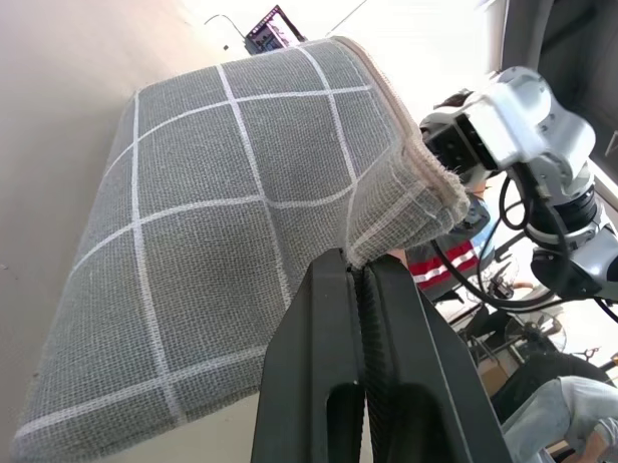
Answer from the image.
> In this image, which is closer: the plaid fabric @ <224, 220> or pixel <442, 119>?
The plaid fabric @ <224, 220>.
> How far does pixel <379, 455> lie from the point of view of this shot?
6.5 cm.
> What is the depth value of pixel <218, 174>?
12.3 cm.
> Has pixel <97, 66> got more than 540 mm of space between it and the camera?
No.
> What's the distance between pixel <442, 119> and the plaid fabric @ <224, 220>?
20.2 cm.
